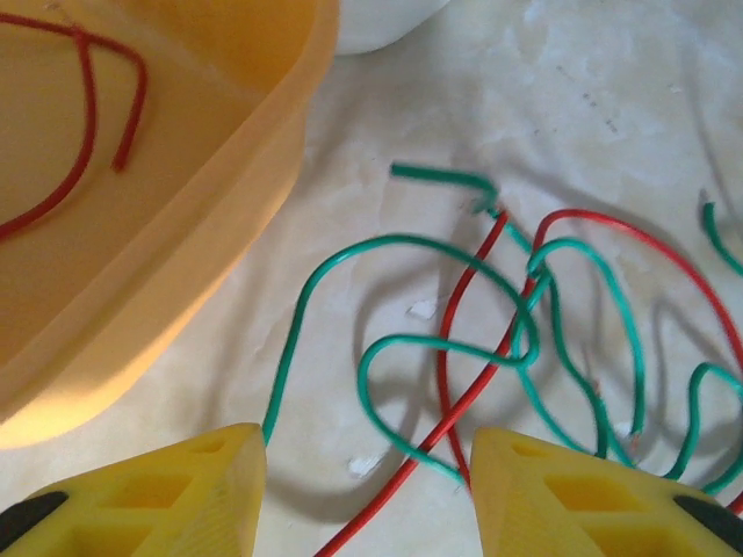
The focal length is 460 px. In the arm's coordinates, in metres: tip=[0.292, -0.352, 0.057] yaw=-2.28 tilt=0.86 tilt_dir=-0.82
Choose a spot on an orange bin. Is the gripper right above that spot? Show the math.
Orange bin: pixel (232, 174)
Where the gripper would land: (348, 456)
Error right in the image ≈ -0.029 m
Error up in the image ≈ 0.048 m
Image right, in the arm's axes = (cos(yaw), sin(yaw)) = (cos(-2.28), sin(-2.28)) = (-0.651, -0.759)
Image up, in the arm's axes = (-sin(yaw), cos(yaw)) = (0.759, -0.651)
Move = error right · image right + error up · image up = -0.029 · (-0.651, -0.759) + 0.048 · (0.759, -0.651) = (0.055, -0.009) m
Target = tip + move = (0.292, -0.352) + (0.055, -0.009) = (0.347, -0.361) m
Distance to move = √(0.055² + (-0.009)²) = 0.056 m
Lined up (within 0.02 m)? 0.056 ≥ 0.02, so no
